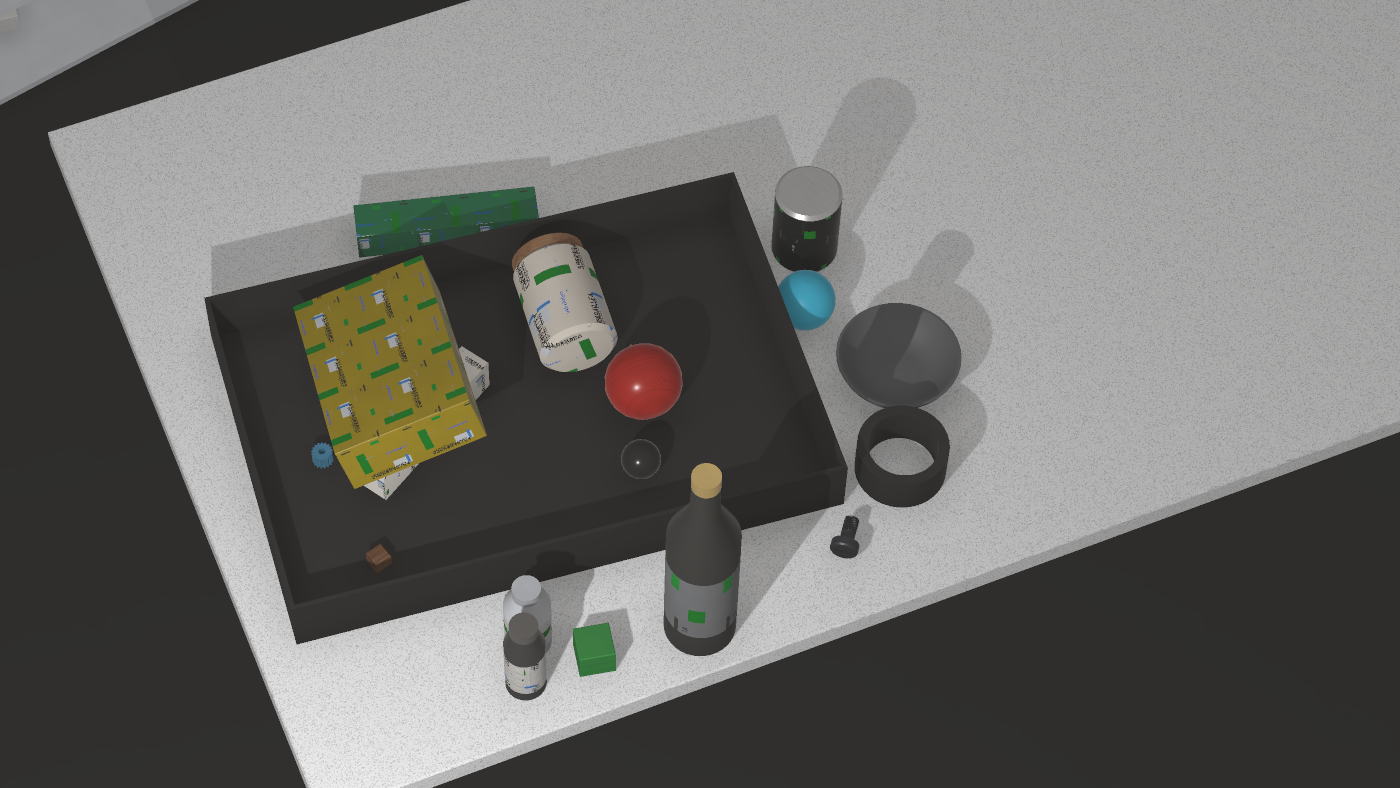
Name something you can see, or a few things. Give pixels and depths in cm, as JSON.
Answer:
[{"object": "bolt", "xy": [846, 539], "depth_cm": 359.3}]

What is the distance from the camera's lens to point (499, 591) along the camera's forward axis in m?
3.583

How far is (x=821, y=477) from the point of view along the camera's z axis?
3.588 metres

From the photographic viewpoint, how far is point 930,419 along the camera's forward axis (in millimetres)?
3654

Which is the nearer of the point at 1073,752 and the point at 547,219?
the point at 547,219

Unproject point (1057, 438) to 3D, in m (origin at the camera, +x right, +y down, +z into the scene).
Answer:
(0.388, 0.048, 3.702)

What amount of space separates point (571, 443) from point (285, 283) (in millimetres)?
356

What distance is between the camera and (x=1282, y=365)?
3759 millimetres

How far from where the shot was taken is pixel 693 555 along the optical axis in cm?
338.5

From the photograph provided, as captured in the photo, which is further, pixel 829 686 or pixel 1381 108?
pixel 829 686

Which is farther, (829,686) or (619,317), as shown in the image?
(829,686)

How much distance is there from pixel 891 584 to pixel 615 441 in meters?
0.340

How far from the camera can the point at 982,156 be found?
390.2 cm

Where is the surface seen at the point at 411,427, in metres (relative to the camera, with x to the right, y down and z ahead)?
(-0.299, 0.035, 3.532)

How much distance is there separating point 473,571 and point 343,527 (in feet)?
0.570

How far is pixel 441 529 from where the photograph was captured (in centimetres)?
362.1

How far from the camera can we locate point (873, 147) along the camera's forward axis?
3.906m

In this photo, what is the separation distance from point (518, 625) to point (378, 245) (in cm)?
56.9
